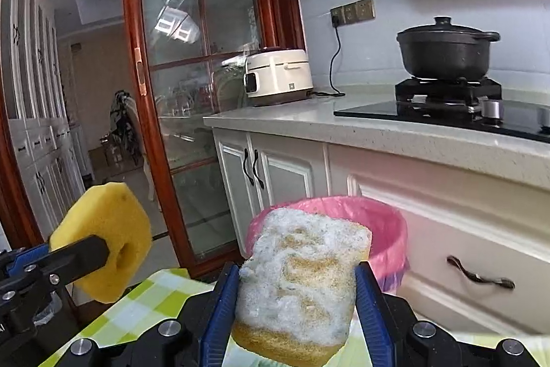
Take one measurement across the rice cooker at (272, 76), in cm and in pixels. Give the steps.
True size ≈ 28.1 cm
Edges: (244, 81), (310, 70)
Apparent size = √((310 − 244)² + (81 − 70)²) = 67 px
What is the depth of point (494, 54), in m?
0.721
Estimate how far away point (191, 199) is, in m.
1.469
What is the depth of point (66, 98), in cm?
372.8
